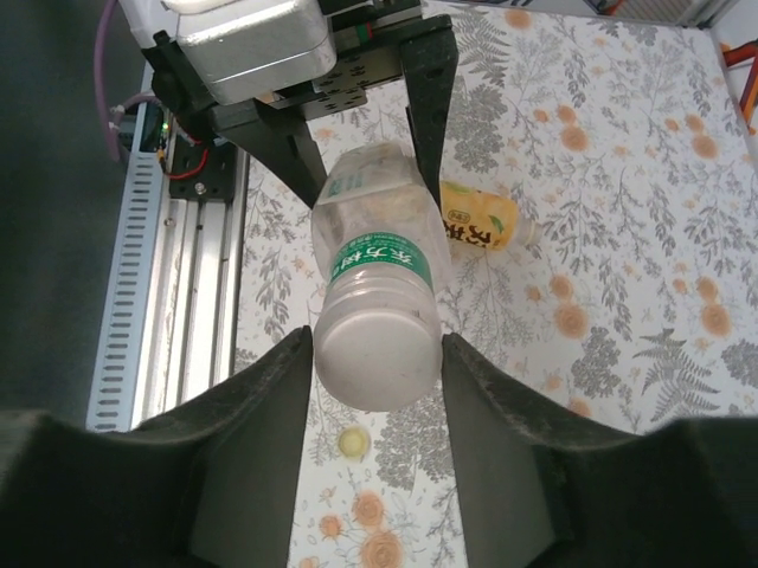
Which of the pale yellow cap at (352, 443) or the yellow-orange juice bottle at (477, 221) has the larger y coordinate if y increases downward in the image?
the pale yellow cap

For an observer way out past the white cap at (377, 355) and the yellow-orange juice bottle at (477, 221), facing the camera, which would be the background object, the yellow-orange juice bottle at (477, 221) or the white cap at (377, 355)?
the white cap

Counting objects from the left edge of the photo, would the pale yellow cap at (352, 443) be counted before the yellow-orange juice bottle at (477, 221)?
yes

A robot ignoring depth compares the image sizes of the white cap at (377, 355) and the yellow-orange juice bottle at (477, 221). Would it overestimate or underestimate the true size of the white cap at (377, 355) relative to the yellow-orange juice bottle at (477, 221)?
overestimate

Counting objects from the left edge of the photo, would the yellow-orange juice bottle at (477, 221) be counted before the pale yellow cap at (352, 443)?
no

